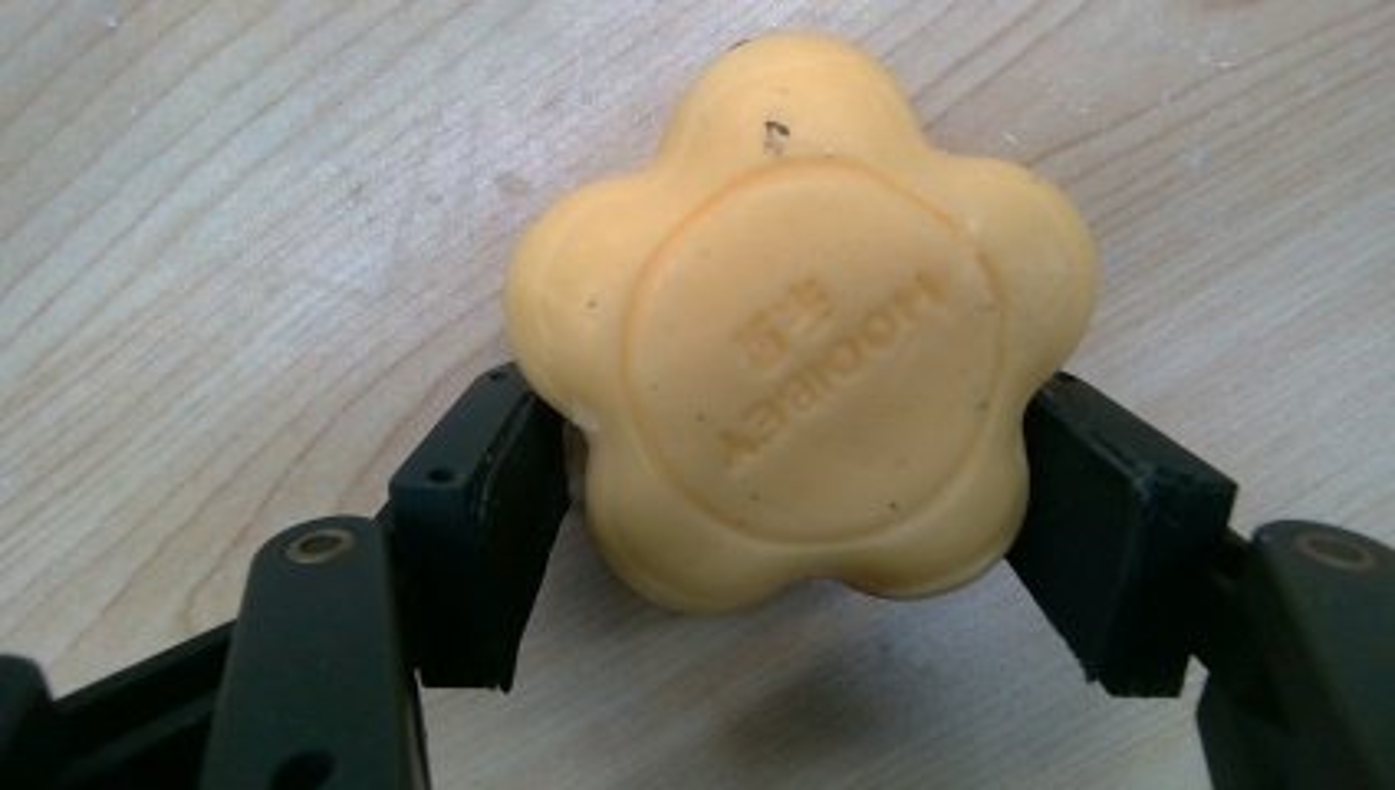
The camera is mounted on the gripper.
1. Can I get the width of the soap?
5.3 cm
2. Tell me the distance from the camera to the soap.
6.0 cm
